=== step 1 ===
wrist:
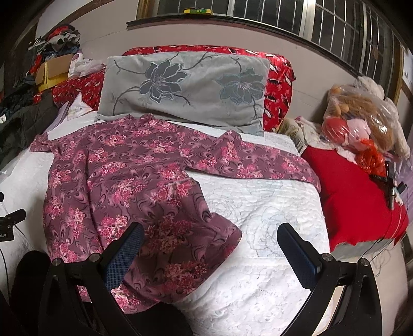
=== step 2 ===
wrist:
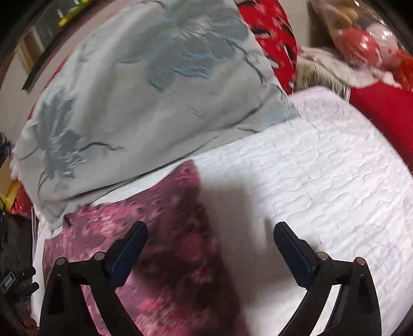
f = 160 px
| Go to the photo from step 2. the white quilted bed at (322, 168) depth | 13 cm |
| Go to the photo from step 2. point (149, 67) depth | 14 cm |
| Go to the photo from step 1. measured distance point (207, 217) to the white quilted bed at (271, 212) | 16 cm |
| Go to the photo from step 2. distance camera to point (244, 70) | 16 cm |
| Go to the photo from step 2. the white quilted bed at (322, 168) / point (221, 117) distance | 13 cm |
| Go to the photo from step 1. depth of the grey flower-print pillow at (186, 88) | 44 cm |
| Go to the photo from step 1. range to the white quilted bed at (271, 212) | 28 cm |
